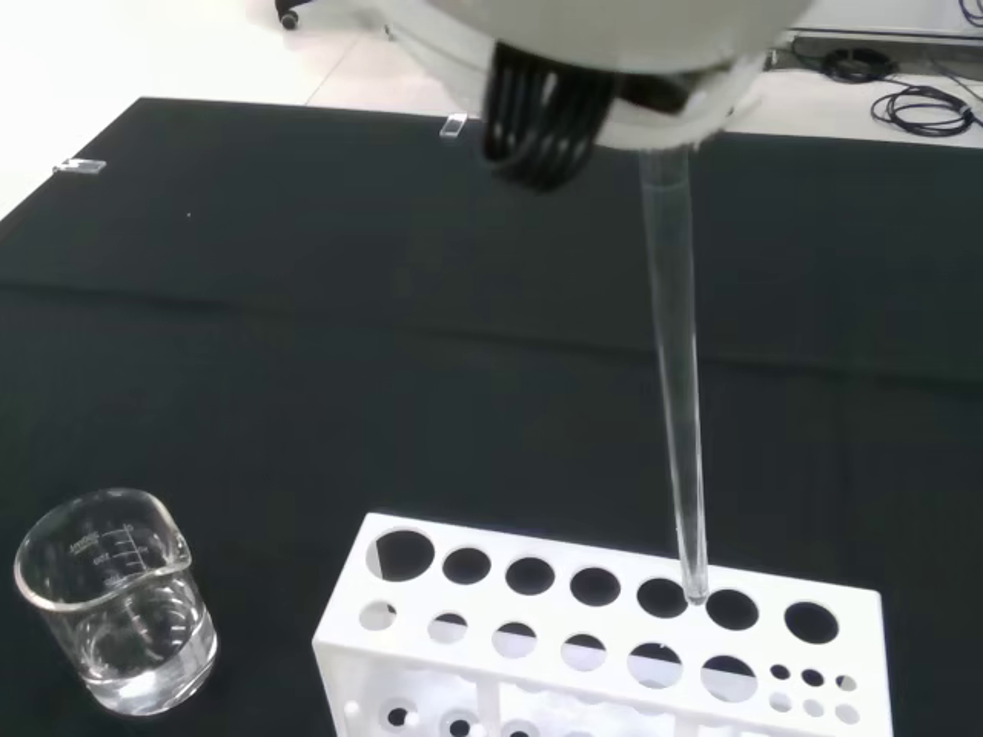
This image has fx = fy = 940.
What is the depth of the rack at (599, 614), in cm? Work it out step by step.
True size ≈ 23.4 cm
Edges: (318, 624), (883, 624)
Apparent size = 883 − 318 = 565 px
Distance from the camera = focal length × true size ÷ apparent size = 940 × 23.4 ÷ 565 = 38.9 cm
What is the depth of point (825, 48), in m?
2.794
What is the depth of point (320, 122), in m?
0.960
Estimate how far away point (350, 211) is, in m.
0.823
